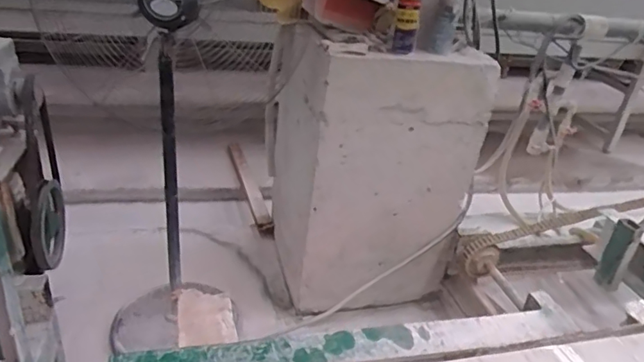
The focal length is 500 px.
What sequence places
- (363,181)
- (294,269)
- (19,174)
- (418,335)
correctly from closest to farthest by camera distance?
(418,335)
(19,174)
(363,181)
(294,269)

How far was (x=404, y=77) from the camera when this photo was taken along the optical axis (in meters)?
1.390

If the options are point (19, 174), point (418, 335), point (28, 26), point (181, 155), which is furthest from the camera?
point (181, 155)

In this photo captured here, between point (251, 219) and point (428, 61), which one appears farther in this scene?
point (251, 219)

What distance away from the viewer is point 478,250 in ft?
5.340

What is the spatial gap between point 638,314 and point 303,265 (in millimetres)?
1031

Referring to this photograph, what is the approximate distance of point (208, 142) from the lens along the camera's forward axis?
2.628m

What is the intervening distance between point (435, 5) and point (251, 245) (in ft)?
3.838

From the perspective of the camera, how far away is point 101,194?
7.536 feet

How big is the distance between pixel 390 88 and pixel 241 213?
107.9 centimetres

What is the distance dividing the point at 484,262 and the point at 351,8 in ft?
2.963

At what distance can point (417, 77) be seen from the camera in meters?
1.400

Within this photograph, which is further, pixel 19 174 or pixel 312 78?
pixel 312 78

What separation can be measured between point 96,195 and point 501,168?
1985 mm

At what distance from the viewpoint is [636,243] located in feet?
4.363

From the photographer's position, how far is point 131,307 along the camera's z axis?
1.684 m

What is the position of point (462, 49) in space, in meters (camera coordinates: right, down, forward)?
(0.417, -0.391, 1.490)

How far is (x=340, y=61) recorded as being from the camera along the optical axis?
132.9 centimetres

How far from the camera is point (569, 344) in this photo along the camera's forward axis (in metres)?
0.723

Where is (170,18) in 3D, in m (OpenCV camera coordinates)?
(-0.348, -0.373, 1.151)

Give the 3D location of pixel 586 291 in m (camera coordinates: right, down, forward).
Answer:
(1.207, 0.505, 2.282)

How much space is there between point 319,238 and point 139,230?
82.0cm

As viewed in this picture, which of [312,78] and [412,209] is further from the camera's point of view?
[412,209]
